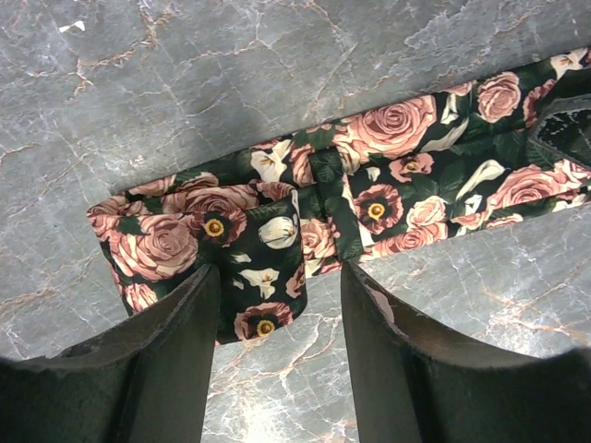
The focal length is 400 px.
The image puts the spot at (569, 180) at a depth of 7.3 inches.
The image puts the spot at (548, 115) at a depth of 4.5 inches.
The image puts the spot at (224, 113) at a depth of 6.3 inches.
